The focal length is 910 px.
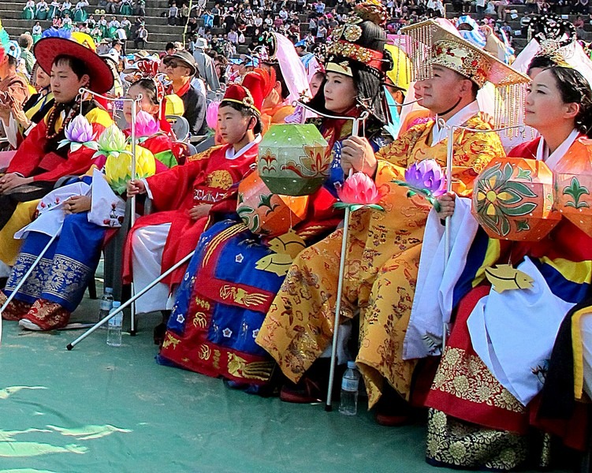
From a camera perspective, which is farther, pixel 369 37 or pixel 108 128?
pixel 108 128

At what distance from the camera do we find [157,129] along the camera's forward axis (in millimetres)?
5074

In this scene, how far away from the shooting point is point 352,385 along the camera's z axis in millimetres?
3482

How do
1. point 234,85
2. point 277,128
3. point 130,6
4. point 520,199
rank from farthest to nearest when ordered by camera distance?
point 130,6, point 234,85, point 277,128, point 520,199

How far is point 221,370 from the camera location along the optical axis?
153 inches

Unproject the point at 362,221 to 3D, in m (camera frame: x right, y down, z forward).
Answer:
(0.28, -0.06, 3.79)

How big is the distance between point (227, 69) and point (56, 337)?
9.84 m

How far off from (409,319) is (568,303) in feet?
1.98

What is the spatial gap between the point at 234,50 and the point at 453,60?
19.6m

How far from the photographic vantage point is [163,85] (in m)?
6.04

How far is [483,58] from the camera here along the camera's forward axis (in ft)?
11.8

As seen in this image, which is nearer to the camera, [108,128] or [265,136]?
[265,136]

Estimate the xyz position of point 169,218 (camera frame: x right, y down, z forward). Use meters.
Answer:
(-0.64, -0.09, 4.58)

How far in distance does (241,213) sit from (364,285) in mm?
689

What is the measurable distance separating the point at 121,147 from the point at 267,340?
1539mm

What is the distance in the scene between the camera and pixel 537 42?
4.75m

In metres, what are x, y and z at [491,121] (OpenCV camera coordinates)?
(0.82, -0.48, 3.82)

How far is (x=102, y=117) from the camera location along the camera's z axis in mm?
5105

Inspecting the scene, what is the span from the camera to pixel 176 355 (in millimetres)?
4055

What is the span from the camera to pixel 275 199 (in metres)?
3.83

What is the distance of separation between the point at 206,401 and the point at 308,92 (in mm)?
2673

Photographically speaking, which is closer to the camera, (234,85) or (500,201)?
(500,201)

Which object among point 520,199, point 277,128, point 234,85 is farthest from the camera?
point 234,85
